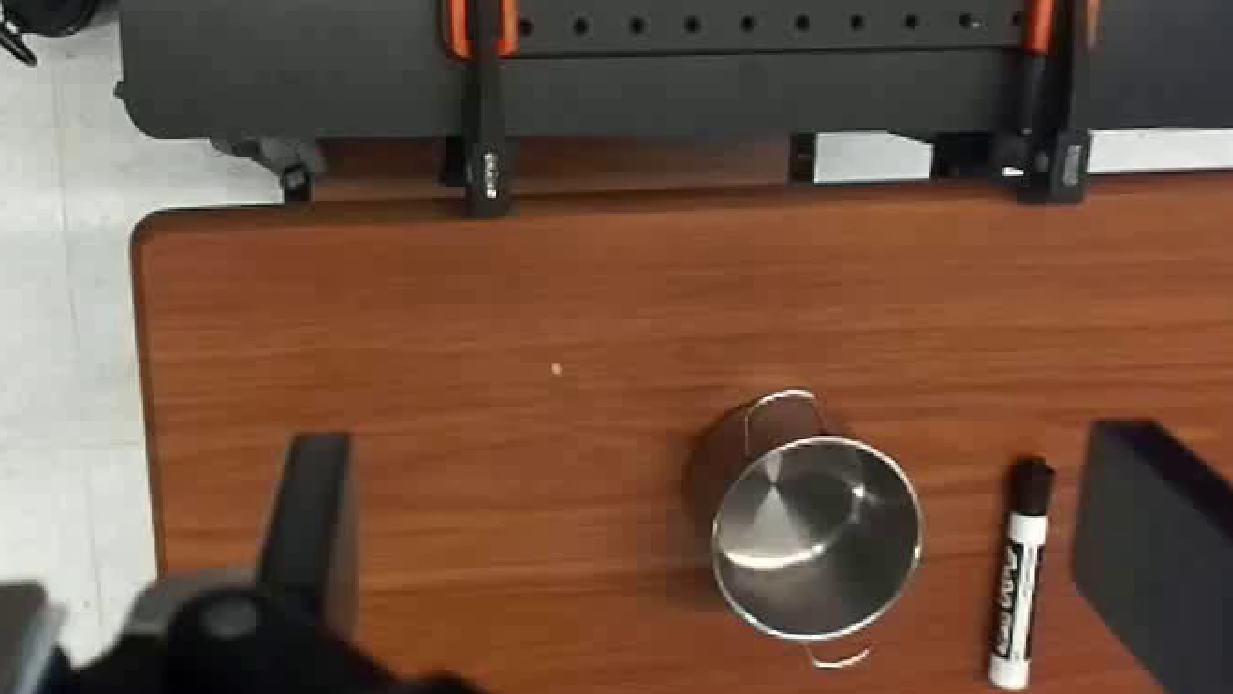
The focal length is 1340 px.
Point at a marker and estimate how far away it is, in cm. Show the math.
Position in the image: (1030, 480)
Edges: (1006, 690), (1034, 459)
Apparent size = √((1034 − 1006)² + (690 − 459)²) = 233 px
Physical size ≈ 12.6 cm
Distance = focal length × physical size ÷ apparent size = 1340 × 12.6 ÷ 233 = 72.5 cm
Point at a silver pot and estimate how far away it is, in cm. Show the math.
Position in the image: (804, 498)
Edges: (700, 441), (892, 602)
Apparent size = √((892 − 700)² + (602 − 441)²) = 251 px
Physical size ≈ 11.5 cm
Distance = focal length × physical size ÷ apparent size = 1340 × 11.5 ÷ 251 = 61.4 cm
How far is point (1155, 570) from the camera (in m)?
0.147
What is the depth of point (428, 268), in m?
0.629
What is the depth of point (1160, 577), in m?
0.146
